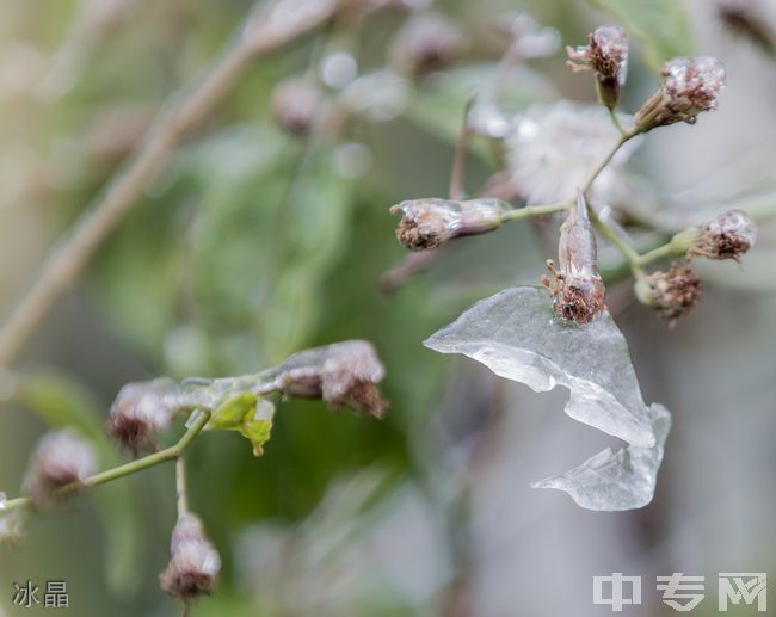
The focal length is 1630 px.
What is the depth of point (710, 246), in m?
0.143
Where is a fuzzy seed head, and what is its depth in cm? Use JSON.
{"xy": [336, 376], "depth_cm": 13.8}
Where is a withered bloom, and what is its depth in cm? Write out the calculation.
Location: (577, 269)
Edge pixels: (577, 322), (578, 193)
Size in the image = sqrt((578 - 577)**2 + (322 - 193)**2) = 129 px
Physical size ~ 1.1 cm
Distance from the camera = focal length * physical size / size in the image = 1630 * 1.1 / 129 = 13.9 cm
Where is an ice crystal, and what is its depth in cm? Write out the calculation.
Location: (587, 381)
Edge pixels: (490, 297), (654, 483)
Size in the image = sqrt((654 - 490)**2 + (483 - 297)**2) = 248 px
Physical size ~ 2.0 cm
Distance from the camera = focal length * physical size / size in the image = 1630 * 2.0 / 248 = 13.1 cm
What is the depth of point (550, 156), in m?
0.168
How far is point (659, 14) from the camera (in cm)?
16.4
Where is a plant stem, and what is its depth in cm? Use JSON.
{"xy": [535, 211], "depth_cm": 14.3}
